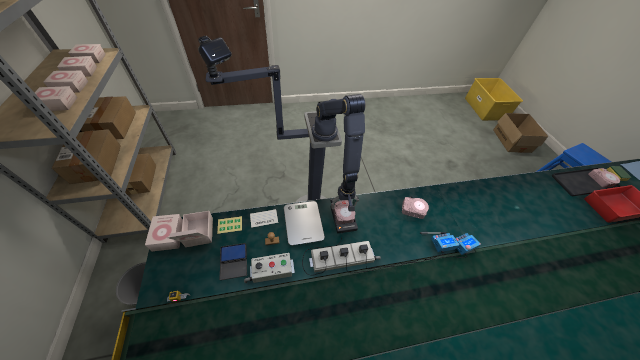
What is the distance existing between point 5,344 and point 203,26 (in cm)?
248.2

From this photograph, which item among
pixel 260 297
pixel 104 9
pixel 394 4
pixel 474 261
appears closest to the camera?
pixel 260 297

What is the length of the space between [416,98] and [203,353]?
3397 millimetres

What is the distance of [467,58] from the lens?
3126 millimetres

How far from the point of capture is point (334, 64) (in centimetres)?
285.9

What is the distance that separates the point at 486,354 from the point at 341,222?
0.732 meters

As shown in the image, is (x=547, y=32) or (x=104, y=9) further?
(x=547, y=32)

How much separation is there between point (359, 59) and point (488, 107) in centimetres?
162.2

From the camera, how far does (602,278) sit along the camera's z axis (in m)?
1.171

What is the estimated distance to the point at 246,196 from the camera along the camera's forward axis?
2.234 metres

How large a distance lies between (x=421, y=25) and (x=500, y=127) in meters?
1.436

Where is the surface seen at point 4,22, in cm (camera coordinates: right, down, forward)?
(-118.0, -58.9, 96.0)

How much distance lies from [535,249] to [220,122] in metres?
2.828

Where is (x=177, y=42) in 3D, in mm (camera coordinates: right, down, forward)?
(-1323, -1277, 2382)

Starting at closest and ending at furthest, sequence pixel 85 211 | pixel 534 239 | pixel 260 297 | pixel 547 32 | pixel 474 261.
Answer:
1. pixel 260 297
2. pixel 474 261
3. pixel 534 239
4. pixel 85 211
5. pixel 547 32

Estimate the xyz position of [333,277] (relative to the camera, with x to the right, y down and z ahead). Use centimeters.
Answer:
(5.8, 42.0, 110.6)

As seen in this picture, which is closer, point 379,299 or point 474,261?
point 379,299

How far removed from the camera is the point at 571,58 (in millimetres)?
2604

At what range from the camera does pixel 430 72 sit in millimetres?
3181

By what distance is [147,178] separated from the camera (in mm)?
2070

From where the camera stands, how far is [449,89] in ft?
11.249

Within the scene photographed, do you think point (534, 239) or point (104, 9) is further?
point (104, 9)

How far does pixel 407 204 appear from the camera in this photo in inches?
51.32
